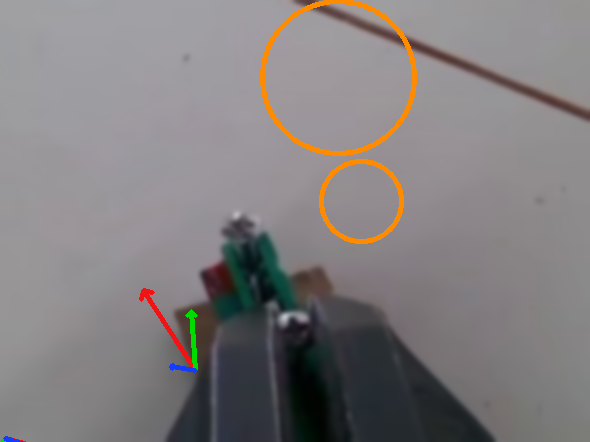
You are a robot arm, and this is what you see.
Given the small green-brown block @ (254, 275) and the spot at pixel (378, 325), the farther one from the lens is the small green-brown block @ (254, 275).
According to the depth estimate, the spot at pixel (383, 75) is 7.4 inches from the camera.
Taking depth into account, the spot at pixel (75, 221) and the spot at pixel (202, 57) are 2.4 inches apart.
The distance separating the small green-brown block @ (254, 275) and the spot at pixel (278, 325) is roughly 0.8 inches.
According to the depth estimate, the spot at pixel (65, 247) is 6.0 inches from the camera.
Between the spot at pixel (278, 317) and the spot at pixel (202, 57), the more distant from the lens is the spot at pixel (202, 57).
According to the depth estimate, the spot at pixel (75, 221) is 6.2 inches from the camera.
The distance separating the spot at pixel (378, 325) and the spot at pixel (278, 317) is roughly 0.7 inches.
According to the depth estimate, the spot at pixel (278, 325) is 3.7 inches from the camera.
